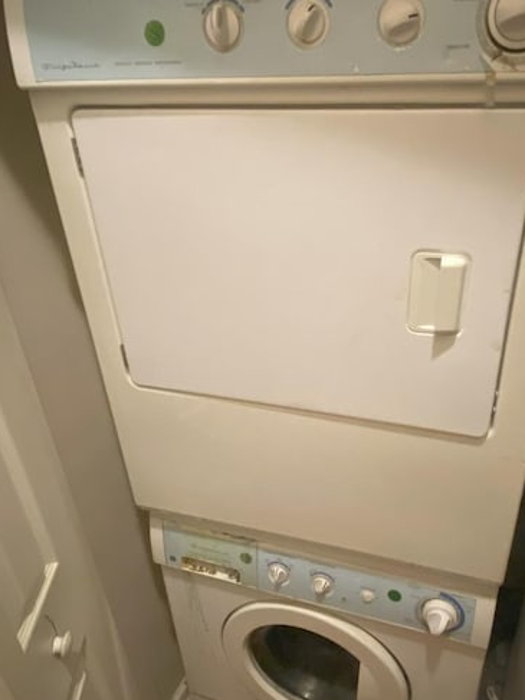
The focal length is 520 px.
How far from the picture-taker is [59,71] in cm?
66

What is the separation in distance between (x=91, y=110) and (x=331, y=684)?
1332 millimetres

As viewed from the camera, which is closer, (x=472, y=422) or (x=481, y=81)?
(x=481, y=81)

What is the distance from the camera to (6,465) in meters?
0.74

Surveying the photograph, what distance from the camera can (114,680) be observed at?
1.09 m

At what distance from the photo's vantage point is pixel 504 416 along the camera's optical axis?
66 centimetres

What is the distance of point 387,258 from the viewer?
616mm

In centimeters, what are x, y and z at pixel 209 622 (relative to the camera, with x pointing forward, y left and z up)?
(120, 11, -60)

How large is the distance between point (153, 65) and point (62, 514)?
2.15ft

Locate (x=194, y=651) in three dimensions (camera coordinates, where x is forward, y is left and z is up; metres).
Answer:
(1.28, 0.15, -0.71)

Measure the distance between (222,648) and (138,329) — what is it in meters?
0.81

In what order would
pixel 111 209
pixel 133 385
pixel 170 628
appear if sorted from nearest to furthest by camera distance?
pixel 111 209
pixel 133 385
pixel 170 628

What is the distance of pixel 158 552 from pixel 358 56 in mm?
980

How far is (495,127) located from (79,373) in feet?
2.57

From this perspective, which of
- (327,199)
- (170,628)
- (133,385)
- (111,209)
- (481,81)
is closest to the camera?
(481,81)

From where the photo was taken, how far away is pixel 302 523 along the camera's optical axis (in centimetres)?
90

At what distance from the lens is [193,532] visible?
3.53 feet

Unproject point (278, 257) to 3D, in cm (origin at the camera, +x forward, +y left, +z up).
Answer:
(67, -2, 12)

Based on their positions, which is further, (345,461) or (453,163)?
(345,461)

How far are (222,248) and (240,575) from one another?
67 centimetres

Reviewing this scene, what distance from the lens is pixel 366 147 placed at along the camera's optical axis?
1.88 ft

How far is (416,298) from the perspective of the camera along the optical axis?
62 cm

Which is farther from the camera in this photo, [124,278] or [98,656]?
[98,656]
